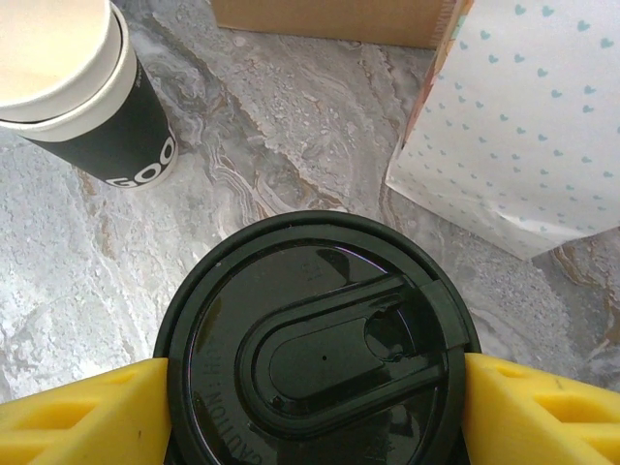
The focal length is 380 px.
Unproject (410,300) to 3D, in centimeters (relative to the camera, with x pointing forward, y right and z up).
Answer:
(9.6, 2.5, -1.7)

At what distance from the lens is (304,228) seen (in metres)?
0.109

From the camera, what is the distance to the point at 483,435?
0.078 m

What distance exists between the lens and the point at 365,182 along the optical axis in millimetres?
282

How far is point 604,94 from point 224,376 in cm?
15.2

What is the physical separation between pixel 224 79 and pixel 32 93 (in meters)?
0.172

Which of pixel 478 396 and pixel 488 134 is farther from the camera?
pixel 488 134

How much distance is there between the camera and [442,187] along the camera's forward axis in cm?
23.1

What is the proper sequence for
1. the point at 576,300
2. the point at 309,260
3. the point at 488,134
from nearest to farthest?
the point at 309,260 → the point at 488,134 → the point at 576,300

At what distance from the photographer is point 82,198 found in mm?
285

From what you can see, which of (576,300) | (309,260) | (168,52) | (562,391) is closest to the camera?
(562,391)

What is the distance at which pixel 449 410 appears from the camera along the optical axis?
0.084 metres

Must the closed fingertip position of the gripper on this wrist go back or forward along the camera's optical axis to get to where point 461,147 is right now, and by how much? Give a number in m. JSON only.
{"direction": "forward", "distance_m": 0.096}

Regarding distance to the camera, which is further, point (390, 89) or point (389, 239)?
point (390, 89)

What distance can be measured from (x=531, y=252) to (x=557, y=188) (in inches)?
3.19

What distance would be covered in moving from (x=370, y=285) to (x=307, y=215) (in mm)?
28

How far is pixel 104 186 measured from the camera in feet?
0.941

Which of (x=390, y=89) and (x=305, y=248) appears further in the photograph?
(x=390, y=89)

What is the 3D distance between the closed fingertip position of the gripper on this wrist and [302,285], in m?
0.023

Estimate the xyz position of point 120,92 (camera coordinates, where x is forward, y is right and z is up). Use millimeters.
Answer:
(191, -97, 71)

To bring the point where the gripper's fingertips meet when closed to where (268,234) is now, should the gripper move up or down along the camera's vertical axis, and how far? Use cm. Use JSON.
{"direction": "up", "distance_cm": 3.5}

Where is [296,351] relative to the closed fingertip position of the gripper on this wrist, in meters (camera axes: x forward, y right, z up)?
(0.000, -0.005, 0.006)

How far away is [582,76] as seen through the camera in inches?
5.01

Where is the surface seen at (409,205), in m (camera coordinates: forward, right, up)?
(0.276, 0.071, 0.020)

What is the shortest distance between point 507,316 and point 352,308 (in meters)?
0.200

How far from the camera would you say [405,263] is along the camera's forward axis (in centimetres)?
10.1

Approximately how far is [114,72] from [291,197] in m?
0.137
